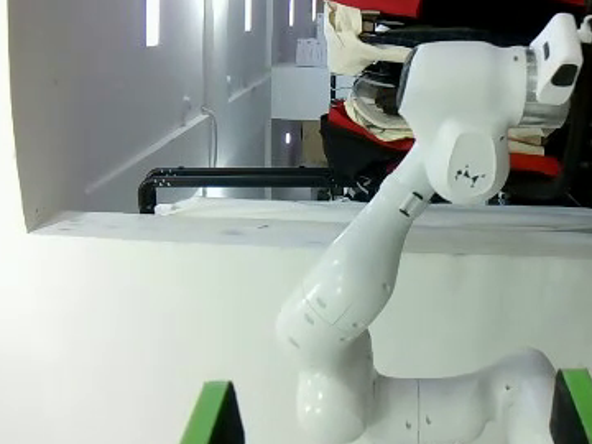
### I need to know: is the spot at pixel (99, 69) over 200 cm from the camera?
yes

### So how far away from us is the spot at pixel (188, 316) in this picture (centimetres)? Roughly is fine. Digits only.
202

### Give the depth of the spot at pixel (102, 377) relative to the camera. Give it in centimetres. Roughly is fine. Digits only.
215

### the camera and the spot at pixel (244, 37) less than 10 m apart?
yes

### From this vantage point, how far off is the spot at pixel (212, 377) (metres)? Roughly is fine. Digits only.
2.08

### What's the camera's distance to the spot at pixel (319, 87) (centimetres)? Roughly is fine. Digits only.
586

